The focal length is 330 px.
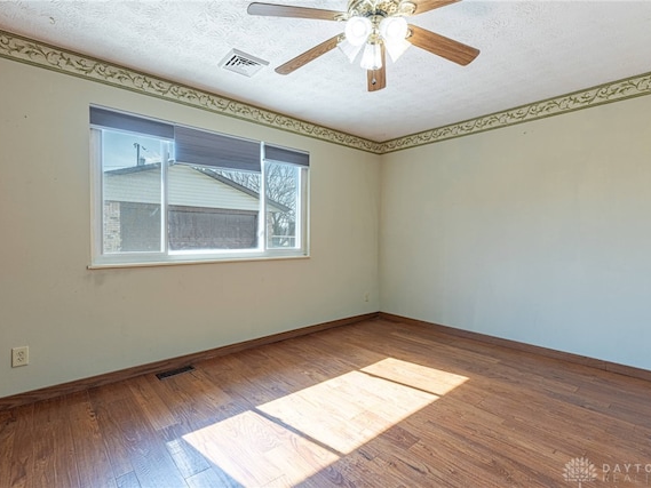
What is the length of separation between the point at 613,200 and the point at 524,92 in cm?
118

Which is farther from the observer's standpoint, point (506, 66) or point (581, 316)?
point (581, 316)

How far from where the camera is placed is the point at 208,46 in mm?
2167

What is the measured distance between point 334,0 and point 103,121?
183 centimetres

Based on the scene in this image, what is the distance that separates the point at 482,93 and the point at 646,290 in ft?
6.83

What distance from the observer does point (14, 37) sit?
80.3 inches

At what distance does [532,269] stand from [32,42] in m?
4.33

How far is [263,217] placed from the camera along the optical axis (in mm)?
3383

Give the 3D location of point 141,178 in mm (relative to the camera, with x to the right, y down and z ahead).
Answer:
(-1481, -523, 2614)

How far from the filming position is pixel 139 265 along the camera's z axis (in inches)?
100.0

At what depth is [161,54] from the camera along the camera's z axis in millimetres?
2271

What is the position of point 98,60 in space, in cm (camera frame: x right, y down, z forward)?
(-162, -132, 232)

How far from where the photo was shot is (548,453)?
5.57ft

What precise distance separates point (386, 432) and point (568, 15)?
2586 millimetres

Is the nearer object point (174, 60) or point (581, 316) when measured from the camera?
point (174, 60)

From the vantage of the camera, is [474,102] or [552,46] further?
[474,102]

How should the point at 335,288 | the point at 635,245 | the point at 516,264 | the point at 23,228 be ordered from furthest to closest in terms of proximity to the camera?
the point at 335,288 → the point at 516,264 → the point at 635,245 → the point at 23,228

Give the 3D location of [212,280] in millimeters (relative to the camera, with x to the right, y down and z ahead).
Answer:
(-1029, 332, 2953)

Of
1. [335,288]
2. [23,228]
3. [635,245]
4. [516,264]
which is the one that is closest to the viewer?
[23,228]

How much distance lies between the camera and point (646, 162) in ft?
8.50

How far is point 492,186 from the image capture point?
11.3 ft

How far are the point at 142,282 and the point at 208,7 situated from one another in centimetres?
196

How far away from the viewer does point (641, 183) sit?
2.62m
